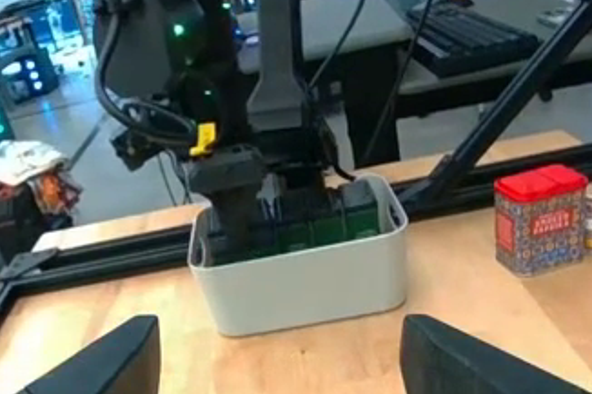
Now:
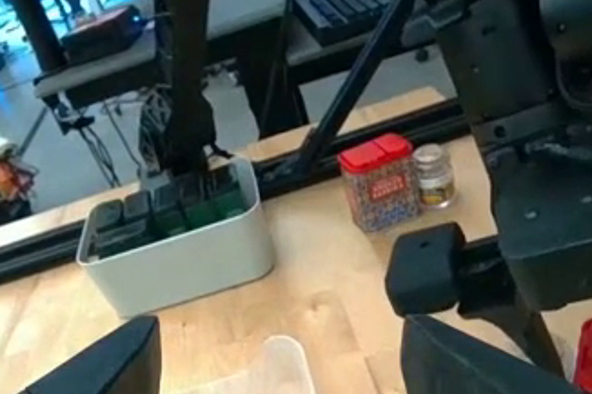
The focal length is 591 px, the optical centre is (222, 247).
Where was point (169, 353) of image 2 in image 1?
[287, 382]
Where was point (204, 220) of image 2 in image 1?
[334, 237]
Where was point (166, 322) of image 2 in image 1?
[276, 346]
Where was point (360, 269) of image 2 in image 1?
[516, 313]
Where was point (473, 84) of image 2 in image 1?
moved
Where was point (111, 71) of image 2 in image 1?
hidden
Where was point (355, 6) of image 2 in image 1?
[477, 40]
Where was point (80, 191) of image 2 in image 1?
[125, 213]
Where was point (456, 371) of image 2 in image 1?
on the gripper
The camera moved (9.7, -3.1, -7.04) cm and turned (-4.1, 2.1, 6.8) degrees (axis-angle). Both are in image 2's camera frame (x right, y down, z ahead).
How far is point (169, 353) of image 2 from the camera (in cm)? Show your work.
Same point in image 1: (287, 382)
Lens distortion: small
With the camera's turn undone = (287, 382) rotated by (4.1, -2.1, -6.8) degrees = (277, 331)
Disparity in x = 277 − 169 = 108 px
Pixels from centre = 277 − 222 = 55 px
Depth = (focal length × move right − pixels from centre × move ahead) ÷ disparity = (591 × 9.7 − 55 × (-7.04)) ÷ 108 = (5732.7 − (-387.2)) ÷ 108 = 6119.9 ÷ 108 = 56.7 cm
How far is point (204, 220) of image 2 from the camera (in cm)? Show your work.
Same point in image 1: (334, 237)
Lens distortion: small
With the camera's turn undone = (334, 237) rotated by (4.1, -2.1, -6.8) degrees = (308, 183)
Disparity in x = 308 − 204 = 104 px
Pixels from centre = 308 − 222 = 86 px
Depth = (focal length × move right − pixels from centre × move ahead) ÷ disparity = (591 × 9.7 − 86 × (-7.04)) ÷ 104 = (5732.7 − (-605.44)) ÷ 104 = 6338.14 ÷ 104 = 60.9 cm
